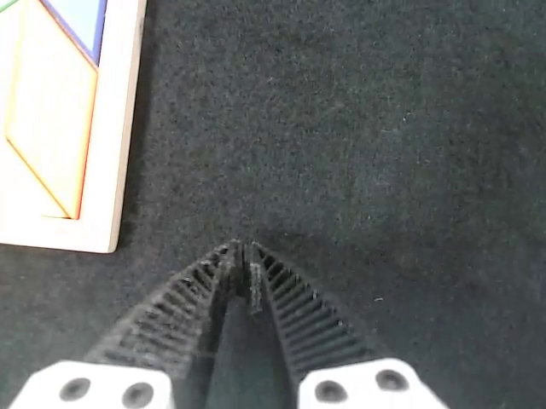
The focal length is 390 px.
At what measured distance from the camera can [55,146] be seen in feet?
0.429

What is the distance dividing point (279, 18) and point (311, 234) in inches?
3.19

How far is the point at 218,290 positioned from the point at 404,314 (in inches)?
2.89

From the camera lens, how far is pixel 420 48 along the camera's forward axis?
14.8 cm

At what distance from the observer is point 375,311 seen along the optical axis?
0.462ft

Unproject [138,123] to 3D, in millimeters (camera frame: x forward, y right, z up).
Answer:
(138, -46, 27)

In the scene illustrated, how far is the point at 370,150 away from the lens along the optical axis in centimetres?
14.4

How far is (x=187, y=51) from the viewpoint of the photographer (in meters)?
0.141

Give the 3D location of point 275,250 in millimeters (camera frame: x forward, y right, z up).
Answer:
(139, 3, -19)

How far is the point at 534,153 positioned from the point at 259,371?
0.132 meters

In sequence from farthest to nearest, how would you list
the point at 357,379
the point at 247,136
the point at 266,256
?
the point at 247,136 > the point at 266,256 > the point at 357,379

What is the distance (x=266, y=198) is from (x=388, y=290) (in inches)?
2.20

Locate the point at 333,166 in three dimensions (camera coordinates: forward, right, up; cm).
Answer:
(14.3, 2.4, 1.2)

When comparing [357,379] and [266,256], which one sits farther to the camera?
[266,256]

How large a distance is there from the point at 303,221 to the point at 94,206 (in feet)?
0.237

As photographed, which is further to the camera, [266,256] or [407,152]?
[407,152]

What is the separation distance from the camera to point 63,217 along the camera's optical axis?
0.130 m

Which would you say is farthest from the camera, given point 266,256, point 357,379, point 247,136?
point 247,136

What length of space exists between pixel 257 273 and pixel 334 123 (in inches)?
2.53

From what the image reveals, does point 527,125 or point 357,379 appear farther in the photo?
point 527,125

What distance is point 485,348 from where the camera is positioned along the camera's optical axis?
0.144m

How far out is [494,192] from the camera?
0.147 meters

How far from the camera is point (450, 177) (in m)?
0.146
